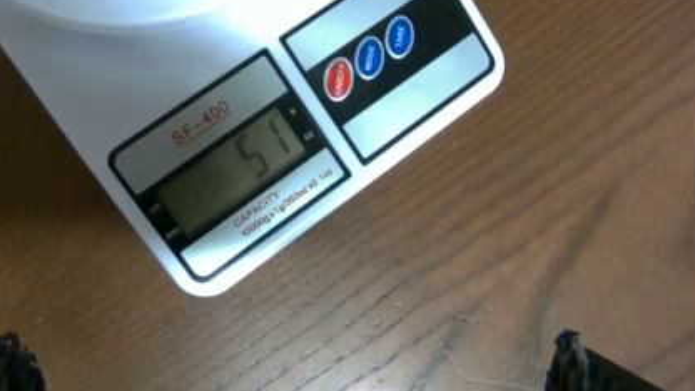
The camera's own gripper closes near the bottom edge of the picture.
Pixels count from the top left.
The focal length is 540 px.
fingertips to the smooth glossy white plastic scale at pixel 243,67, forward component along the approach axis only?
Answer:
around 12.0 cm
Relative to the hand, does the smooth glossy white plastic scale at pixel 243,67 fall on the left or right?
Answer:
left
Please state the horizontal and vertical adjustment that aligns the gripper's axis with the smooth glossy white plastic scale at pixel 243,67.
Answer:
1.8 cm left / 2.5 cm up
